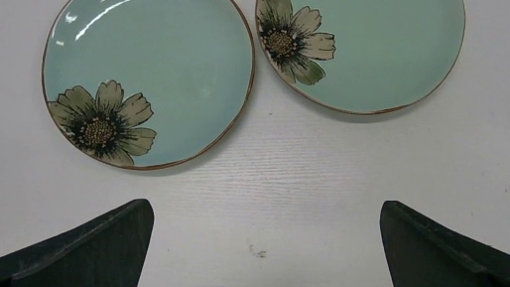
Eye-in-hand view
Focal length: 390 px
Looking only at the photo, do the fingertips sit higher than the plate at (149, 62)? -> no
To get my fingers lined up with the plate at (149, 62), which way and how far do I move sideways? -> left 12.1 cm
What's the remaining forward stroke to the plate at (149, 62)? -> 22.6 cm
